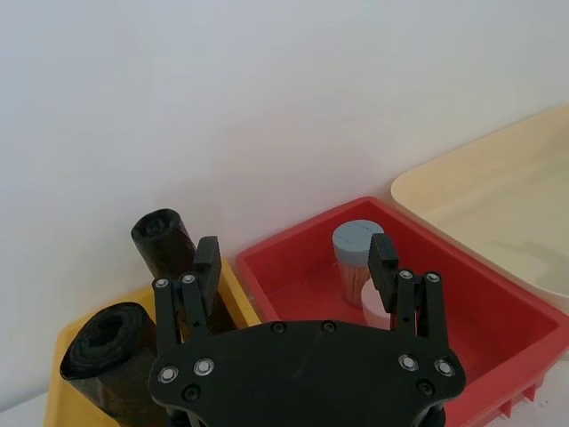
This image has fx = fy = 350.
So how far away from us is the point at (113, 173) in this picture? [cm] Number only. 32.9
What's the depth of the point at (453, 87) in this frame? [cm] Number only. 43.3
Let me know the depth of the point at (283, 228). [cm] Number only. 42.7
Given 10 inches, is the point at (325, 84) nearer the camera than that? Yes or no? no
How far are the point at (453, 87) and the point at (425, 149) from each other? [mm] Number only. 82
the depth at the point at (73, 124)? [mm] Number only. 298
